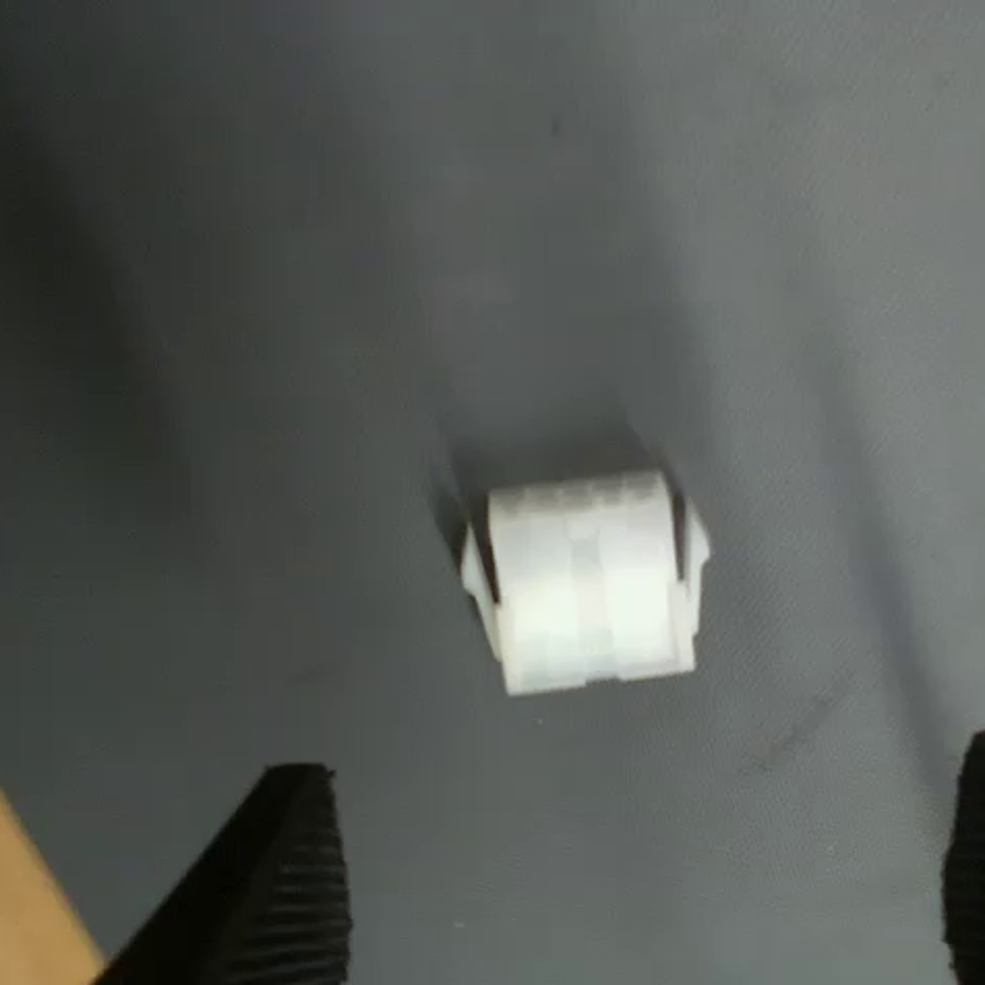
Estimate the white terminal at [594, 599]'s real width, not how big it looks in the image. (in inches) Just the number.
1.2
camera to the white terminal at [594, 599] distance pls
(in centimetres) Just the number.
16.2
